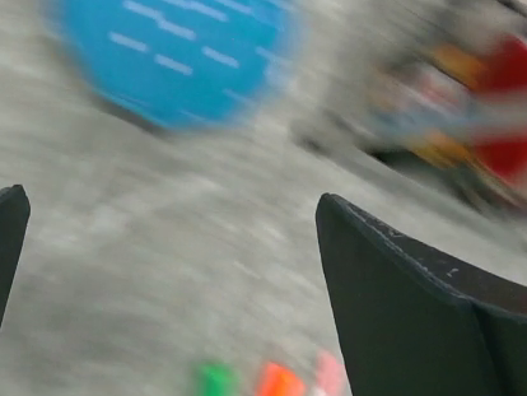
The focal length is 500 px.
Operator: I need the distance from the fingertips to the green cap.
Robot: 10.4 inches.
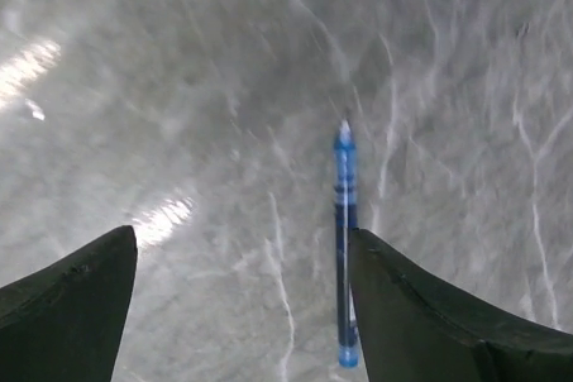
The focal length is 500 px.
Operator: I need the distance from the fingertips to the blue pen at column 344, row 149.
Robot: 3.0 inches.
